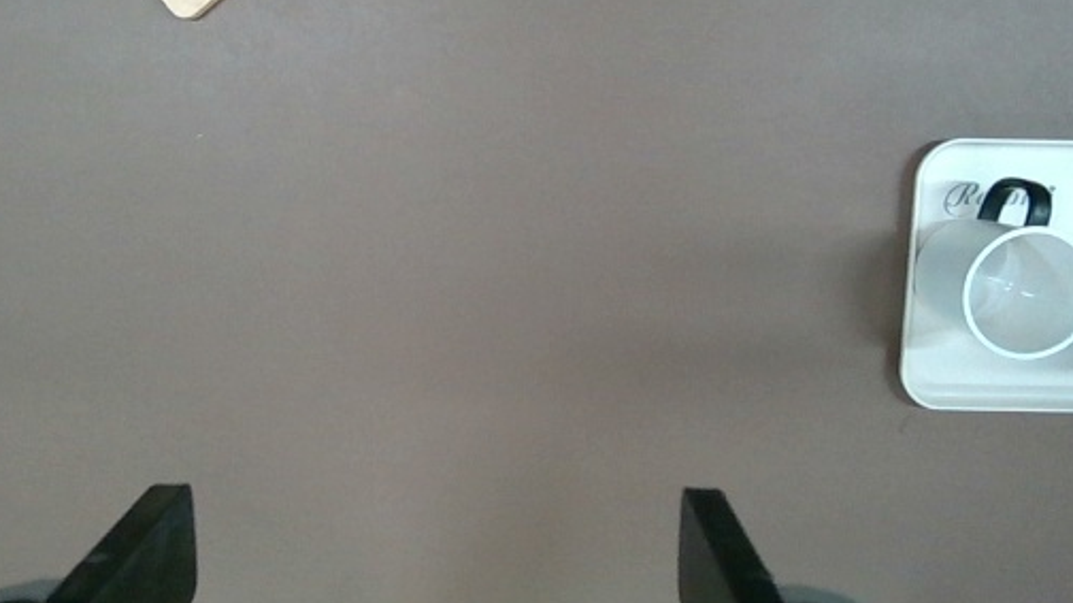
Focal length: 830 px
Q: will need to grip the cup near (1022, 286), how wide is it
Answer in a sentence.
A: The real width of the cup near (1022, 286) is roughly 95 mm.
